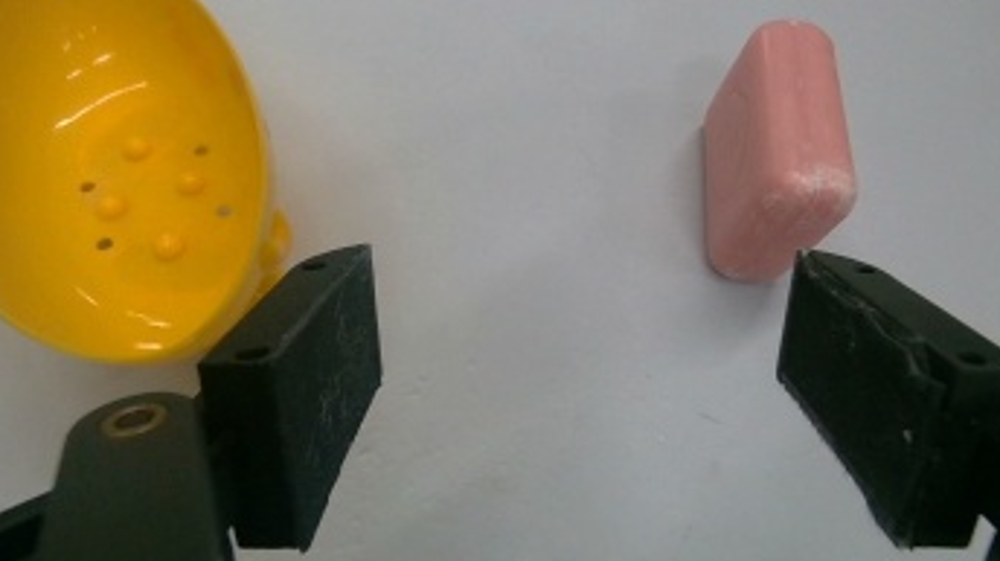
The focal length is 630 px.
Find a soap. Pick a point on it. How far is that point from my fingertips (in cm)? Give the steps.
Where the fingertips would meet: at (568, 278), depth ~ 10.8 cm
Soap: at (774, 146), depth ~ 18.7 cm
Ahead = object depth - fingertip depth = 18.7 - 10.8 = 7.9 cm
Right of the fingertips ~ 6.5 cm
Down from the fingertips ~ -4.3 cm
Total distance = sqrt(ahead**2 + right**2 + down**2) = sqrt(7.9**2 + 6.5**2 + (-4.3)**2) = 11.1 cm
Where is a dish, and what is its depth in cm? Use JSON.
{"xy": [88, 161], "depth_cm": 18.0}
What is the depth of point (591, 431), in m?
0.192
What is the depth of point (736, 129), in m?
0.212
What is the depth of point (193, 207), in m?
0.179
